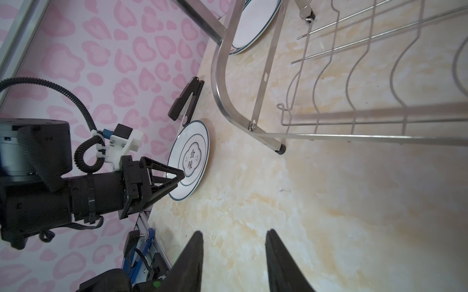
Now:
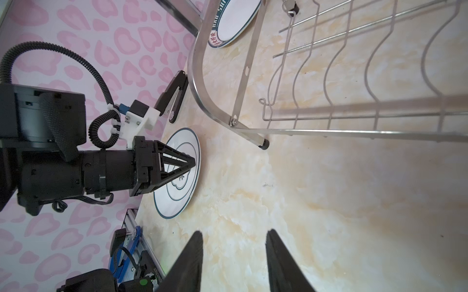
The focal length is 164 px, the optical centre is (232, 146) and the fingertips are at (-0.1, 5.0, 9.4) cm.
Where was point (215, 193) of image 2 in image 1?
[230, 197]
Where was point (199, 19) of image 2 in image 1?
[223, 28]
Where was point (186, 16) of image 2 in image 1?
[210, 25]
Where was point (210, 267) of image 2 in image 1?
[224, 272]
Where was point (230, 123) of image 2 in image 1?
[249, 128]
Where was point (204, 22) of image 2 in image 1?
[227, 31]
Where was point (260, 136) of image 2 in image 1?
[277, 140]
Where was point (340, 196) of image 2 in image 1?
[363, 203]
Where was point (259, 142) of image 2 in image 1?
[276, 146]
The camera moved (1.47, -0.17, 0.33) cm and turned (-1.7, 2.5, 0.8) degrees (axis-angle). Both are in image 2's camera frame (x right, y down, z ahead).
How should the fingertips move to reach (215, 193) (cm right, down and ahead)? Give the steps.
In image 1: (230, 197)
Lens distortion: small
With the camera's turn undone = (230, 197) rotated by (1.7, -2.5, -0.8) degrees = (224, 192)
Disparity in x = 224 - 215 = 9 px, too small to triangulate
Depth ≈ 30.6 cm
Right of the camera ≈ -3.1 cm
Down from the camera ≈ 8.1 cm
Offset = (right, down, depth) - fingertips = (-3.1, 8.1, 30.6) - (-0.1, 5.0, 9.4) = (-3.0, 3.1, 21.2) cm
Would the fingertips close on that exact spot? no
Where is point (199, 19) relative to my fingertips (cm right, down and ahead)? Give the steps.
In image 1: (223, 28)
Lens distortion: small
With the camera's turn undone = (223, 28) rotated by (1.7, -2.5, -0.8) degrees = (214, 20)
Disparity in x = 214 - 199 = 15 px
Pixels from centre = 214 - 232 = -18 px
Depth = (focal length · move right - pixels from centre · move ahead) / disparity = (164 · 1.47 - (-18) · 0.33) / 15 = (241.08 - (-5.94)) / 15 = 247.02 / 15 = 16.5 cm
Right of the camera ≈ -3.3 cm
Down from the camera ≈ -12.1 cm
Offset = (right, down, depth) - fingertips = (-3.3, -12.1, 16.5) - (-0.1, 5.0, 9.4) = (-3.2, -17.1, 7.1) cm
Would the fingertips close on that exact spot? no
